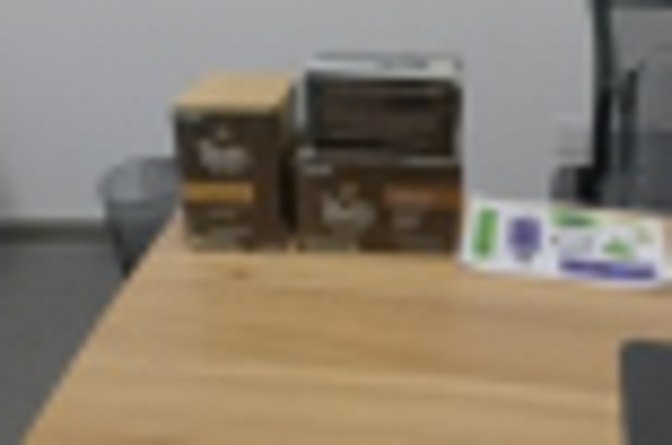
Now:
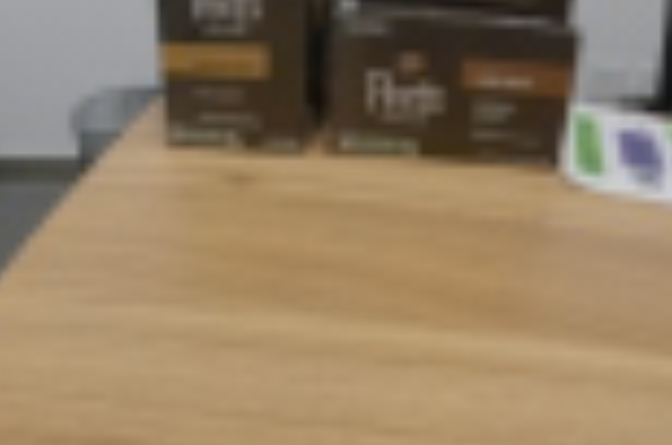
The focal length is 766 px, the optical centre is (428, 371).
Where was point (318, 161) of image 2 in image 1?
[292, 257]
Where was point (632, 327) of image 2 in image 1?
[485, 366]
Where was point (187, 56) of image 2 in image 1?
[200, 190]
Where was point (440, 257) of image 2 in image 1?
[366, 325]
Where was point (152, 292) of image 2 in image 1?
[185, 353]
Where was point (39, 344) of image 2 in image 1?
[116, 387]
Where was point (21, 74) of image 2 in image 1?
[50, 146]
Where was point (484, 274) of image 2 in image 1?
[393, 336]
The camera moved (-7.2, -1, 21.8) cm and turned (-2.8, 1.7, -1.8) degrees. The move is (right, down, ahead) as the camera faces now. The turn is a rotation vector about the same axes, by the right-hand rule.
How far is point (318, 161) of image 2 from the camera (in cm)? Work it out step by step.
In image 1: (292, 257)
Lens distortion: too large to triangulate
Depth: about 46.2 cm
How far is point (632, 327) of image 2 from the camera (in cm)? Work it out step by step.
In image 1: (485, 366)
Lens distortion: small
With the camera's turn undone = (485, 366) rotated by (2.8, -1.7, 1.8) degrees = (463, 330)
Shift in x = 463 - 632 = -169 px
Pixels from centre = 463 - 428 = 35 px
Depth = (focal length * move right - pixels from centre * move ahead) / shift = (766 * (-7.2) - 35 * 21.8) / (-169) = (-5515.2 - 763) / (-169) = -6278.2 / (-169) = 37.1 cm
